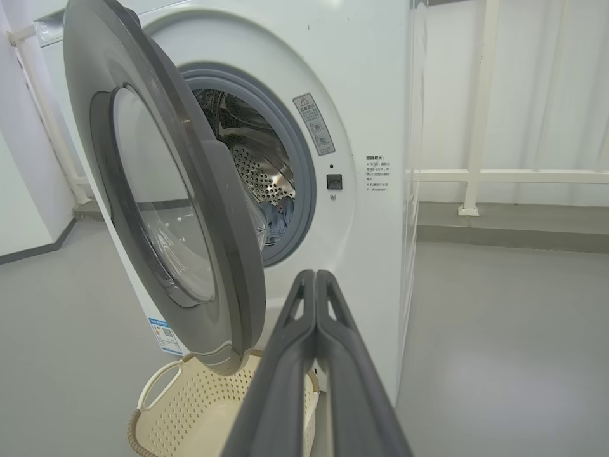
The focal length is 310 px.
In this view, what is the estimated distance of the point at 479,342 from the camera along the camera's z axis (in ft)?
2.279

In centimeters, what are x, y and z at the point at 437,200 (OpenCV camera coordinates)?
(49.3, -10.1, 114.5)

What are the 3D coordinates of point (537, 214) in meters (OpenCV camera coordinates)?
(0.828, -0.048, 1.081)

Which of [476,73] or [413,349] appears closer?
[413,349]

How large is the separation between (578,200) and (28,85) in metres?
2.341

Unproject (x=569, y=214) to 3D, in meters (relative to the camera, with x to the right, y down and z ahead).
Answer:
(0.936, -0.048, 1.064)

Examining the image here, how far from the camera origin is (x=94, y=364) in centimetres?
76.4

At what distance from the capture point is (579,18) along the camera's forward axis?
818 millimetres

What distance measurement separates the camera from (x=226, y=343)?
11.61 inches

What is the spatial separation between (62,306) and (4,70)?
1.080 meters

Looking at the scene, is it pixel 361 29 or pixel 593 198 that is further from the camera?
pixel 593 198

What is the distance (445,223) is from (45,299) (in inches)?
55.93

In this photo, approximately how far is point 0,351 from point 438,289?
126.0 centimetres

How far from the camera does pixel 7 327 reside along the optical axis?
36.83 inches

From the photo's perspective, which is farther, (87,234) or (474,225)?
(87,234)

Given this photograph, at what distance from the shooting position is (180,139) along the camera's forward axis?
0.212 m

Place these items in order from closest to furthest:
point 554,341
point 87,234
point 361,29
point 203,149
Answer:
1. point 203,149
2. point 361,29
3. point 554,341
4. point 87,234

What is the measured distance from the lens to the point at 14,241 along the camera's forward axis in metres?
1.351

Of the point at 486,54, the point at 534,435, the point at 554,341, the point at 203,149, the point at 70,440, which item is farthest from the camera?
the point at 486,54

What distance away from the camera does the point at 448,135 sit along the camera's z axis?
1.022 m

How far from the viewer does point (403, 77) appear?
32.5 centimetres

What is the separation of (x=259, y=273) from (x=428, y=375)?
541 millimetres

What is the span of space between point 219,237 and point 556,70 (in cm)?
113.3
